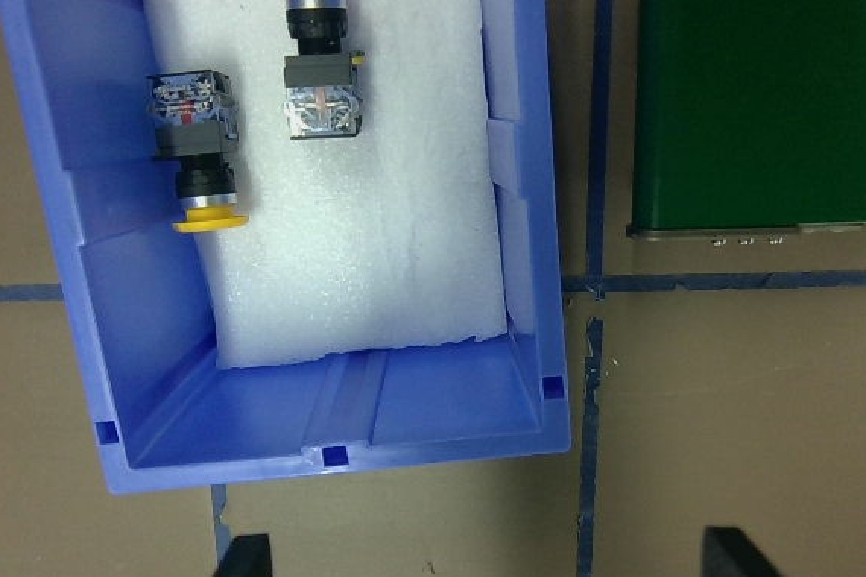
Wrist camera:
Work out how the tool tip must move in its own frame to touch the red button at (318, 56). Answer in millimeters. 65mm left, 153mm up, 197mm forward
